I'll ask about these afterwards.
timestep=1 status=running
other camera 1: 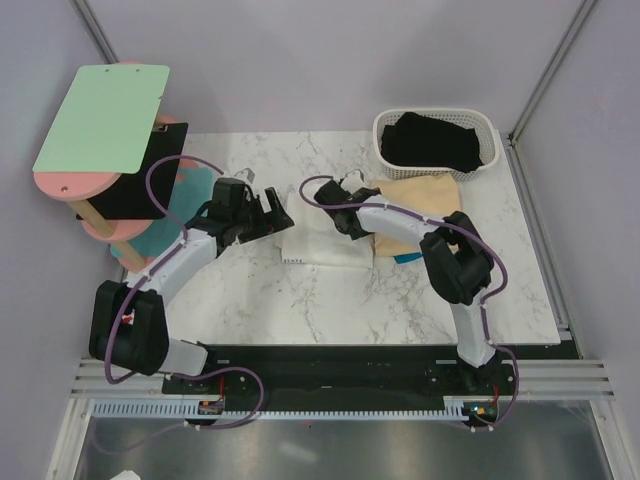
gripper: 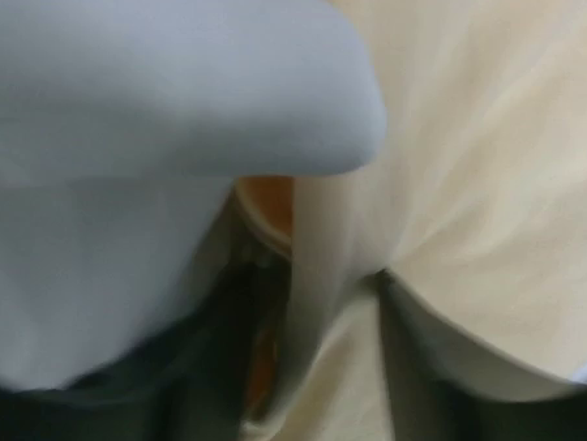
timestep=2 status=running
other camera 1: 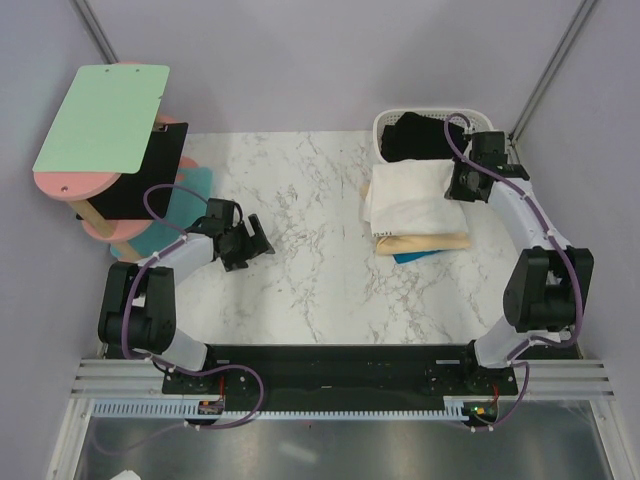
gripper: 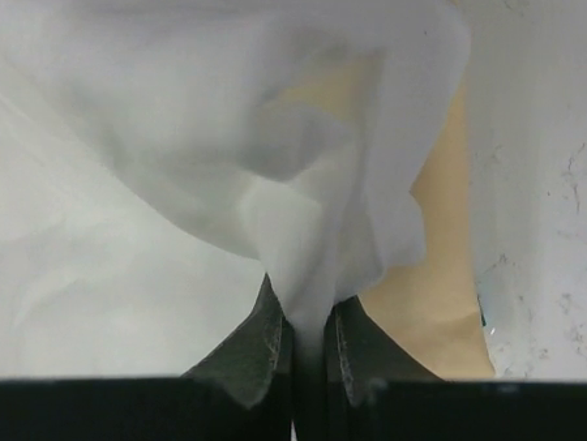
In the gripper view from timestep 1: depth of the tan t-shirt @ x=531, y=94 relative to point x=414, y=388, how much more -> 2.4 inches
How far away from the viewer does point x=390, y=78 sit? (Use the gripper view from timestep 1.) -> 4.4 inches
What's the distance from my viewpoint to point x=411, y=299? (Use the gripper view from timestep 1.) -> 4.6 inches
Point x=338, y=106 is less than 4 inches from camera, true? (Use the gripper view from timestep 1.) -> Yep
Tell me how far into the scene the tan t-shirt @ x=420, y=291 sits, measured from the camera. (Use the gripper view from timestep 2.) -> 9.3 inches
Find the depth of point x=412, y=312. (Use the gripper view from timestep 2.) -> 9.4 inches
